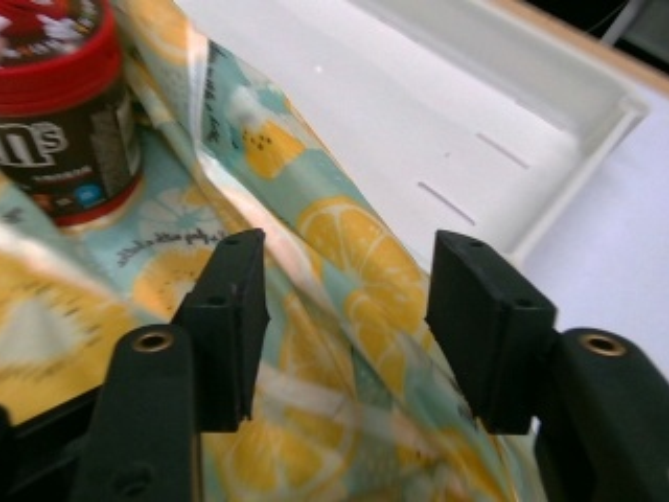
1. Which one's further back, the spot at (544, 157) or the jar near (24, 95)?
The spot at (544, 157).
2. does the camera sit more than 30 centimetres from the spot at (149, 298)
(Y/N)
N.
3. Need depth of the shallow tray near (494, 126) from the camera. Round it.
28 centimetres.
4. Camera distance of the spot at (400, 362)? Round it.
15 centimetres.
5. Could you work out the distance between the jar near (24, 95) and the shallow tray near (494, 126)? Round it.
24 centimetres.
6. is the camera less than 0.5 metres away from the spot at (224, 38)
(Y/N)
Y.
